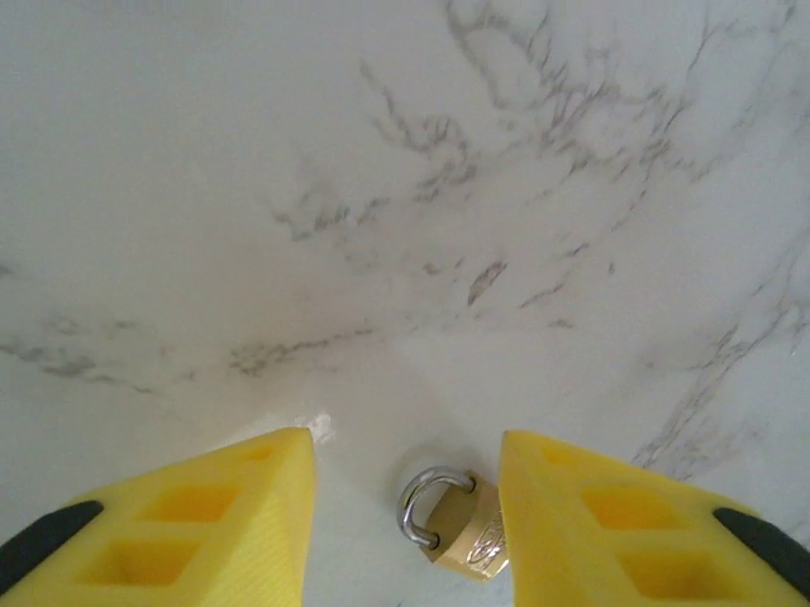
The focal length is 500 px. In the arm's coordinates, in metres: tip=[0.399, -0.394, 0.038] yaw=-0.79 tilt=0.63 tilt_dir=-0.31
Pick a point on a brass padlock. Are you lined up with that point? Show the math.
Brass padlock: pixel (457, 525)
Going straight down, the gripper lands at: (356, 411)
Offset right in the picture ≈ 0.023 m
Offset up in the picture ≈ -0.035 m
Picture right, in the arm's axes = (cos(yaw), sin(yaw)) = (cos(-0.79), sin(-0.79)) = (0.704, -0.710)
Picture up, in the arm's axes = (-sin(yaw), cos(yaw)) = (0.710, 0.704)
Move = offset right · picture right + offset up · picture up = 0.023 · (0.704, -0.710) + (-0.035) · (0.710, 0.704) = (-0.009, -0.041) m
Goal = tip + move = (0.399, -0.394) + (-0.009, -0.041) = (0.390, -0.435) m
Length of the move = √((-0.009)² + (-0.041)²) = 0.042 m
Lined up (within 0.02 m)? 0.042 ≥ 0.02, so no
